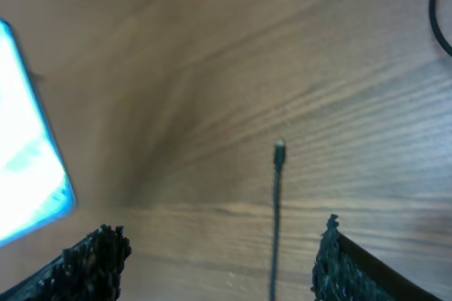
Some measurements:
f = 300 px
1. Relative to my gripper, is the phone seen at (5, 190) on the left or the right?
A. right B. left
B
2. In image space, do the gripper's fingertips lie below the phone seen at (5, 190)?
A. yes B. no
A
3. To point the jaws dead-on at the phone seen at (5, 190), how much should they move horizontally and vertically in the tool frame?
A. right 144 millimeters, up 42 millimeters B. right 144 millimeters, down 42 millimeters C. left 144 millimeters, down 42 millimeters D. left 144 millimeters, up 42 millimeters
C
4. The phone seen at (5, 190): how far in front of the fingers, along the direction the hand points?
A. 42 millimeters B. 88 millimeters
B
